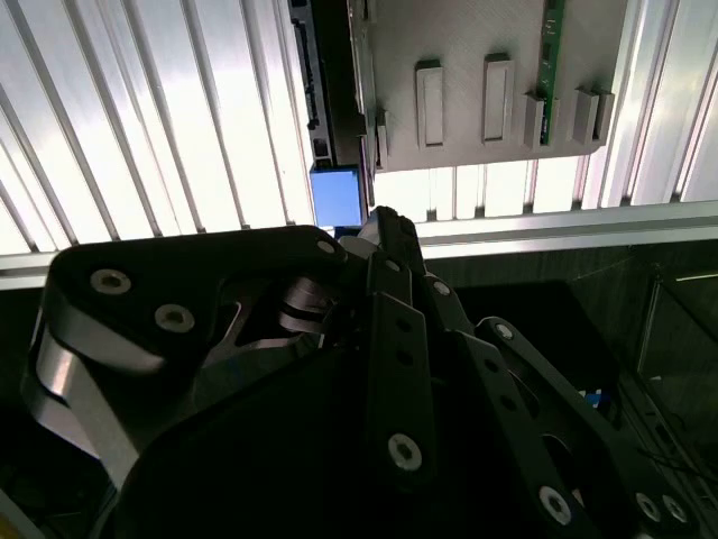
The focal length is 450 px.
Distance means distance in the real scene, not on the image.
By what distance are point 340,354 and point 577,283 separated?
57.15 inches

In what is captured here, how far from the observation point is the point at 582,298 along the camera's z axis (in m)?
1.40

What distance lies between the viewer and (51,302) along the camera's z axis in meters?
0.07

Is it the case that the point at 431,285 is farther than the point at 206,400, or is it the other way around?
the point at 431,285

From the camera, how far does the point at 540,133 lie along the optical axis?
0.30 meters

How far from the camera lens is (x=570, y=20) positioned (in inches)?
11.27

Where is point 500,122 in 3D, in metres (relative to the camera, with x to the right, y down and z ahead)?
(0.102, -0.102, 0.314)

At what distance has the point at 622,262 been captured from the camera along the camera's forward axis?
132.5 cm

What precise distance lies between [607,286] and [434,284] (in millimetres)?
1456

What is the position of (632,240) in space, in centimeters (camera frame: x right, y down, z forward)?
(23.6, -2.3, 37.9)

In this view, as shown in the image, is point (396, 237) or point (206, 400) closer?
point (206, 400)

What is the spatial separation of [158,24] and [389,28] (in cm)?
15.9

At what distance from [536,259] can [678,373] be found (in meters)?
0.57

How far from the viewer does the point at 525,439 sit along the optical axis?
76mm

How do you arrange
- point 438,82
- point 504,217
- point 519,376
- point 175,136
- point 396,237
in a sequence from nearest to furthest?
point 519,376, point 396,237, point 438,82, point 175,136, point 504,217

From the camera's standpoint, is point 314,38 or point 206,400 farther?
point 314,38

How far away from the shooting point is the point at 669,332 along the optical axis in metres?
1.27

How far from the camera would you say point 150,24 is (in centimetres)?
30.2

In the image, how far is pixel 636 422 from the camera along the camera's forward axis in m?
1.22

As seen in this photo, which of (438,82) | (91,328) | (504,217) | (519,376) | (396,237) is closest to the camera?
(91,328)

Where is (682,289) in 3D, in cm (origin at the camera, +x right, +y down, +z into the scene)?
(85.2, 5.8, 115.2)

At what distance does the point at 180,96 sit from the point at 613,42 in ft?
1.00

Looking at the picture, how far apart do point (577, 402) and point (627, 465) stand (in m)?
0.02
